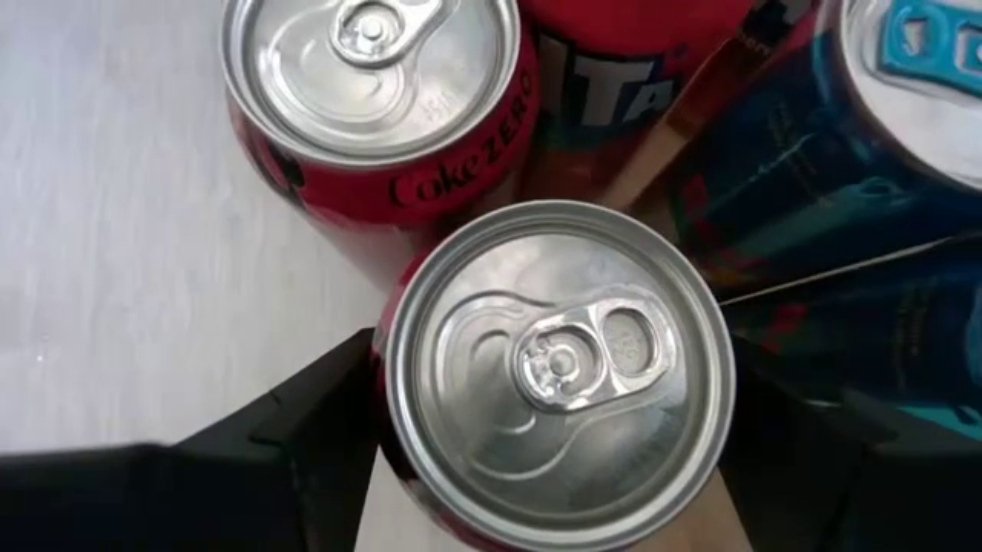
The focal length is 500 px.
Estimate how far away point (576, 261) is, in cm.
9.0
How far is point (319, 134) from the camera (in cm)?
8.5
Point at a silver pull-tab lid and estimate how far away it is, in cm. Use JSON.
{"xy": [379, 25], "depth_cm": 8.9}
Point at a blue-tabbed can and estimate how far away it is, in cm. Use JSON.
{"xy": [826, 178], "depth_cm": 9.4}
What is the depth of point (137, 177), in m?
0.258
